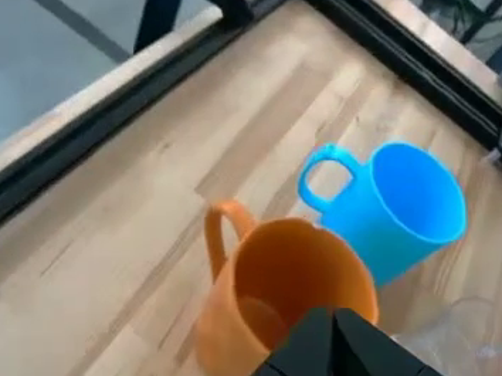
Q1. A scan reads the image's pixels row by row starting from the bottom. Which does it reach first, the blue mug seen at [416, 207] or the orange ceramic mug seen at [294, 271]?
A1. the orange ceramic mug

Q2. If the gripper sweeps from the far right of the camera view to the far left, does it pass the handle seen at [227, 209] after or before passing its current position?
A2. after

Q3. For an observer opposite the camera and looking at it, does the handle appear to the left of the blue mug seen at [416, 207]?
A3. no

Q4. Which way, right or left in the image, would the blue mug seen at [416, 207] be shoved if the orange ceramic mug seen at [294, 271] were pushed straight into it?
A4. right

